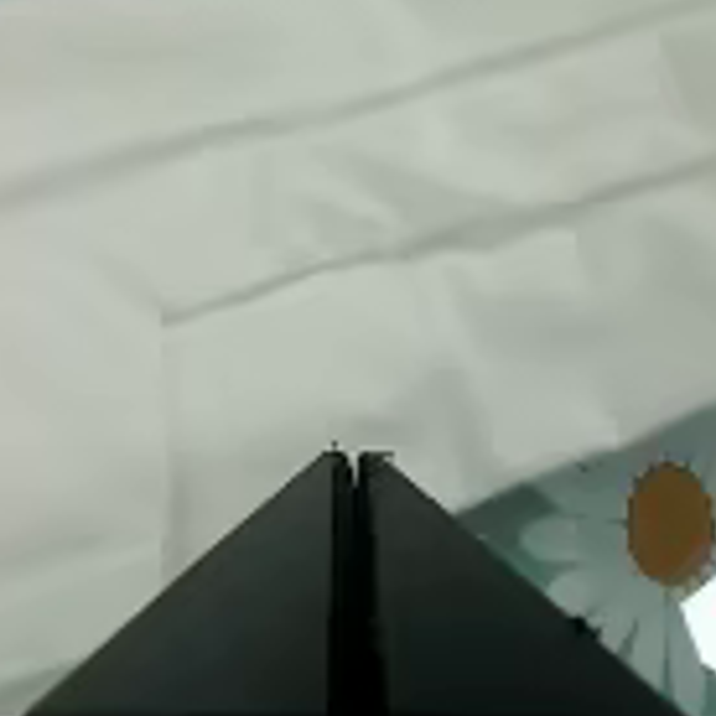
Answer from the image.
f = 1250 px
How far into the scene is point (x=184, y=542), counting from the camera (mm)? Approximately 331 mm
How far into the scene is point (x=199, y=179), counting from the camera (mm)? Approximately 340 mm
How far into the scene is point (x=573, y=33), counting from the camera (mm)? Approximately 412 mm
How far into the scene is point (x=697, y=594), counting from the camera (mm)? Approximately 418 mm
